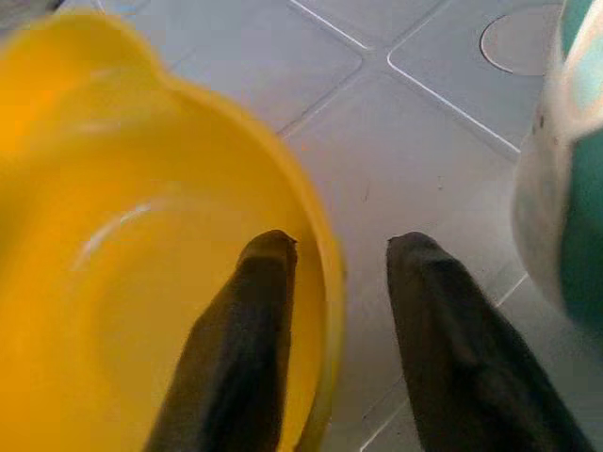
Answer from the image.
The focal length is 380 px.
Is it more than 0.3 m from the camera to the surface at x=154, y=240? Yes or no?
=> no
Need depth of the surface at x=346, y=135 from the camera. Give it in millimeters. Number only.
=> 155
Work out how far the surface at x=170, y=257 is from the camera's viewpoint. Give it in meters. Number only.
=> 0.137
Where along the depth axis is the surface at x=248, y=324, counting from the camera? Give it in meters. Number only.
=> 0.061
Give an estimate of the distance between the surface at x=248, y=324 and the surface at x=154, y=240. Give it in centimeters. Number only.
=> 9.3
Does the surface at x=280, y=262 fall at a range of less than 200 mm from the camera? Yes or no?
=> yes
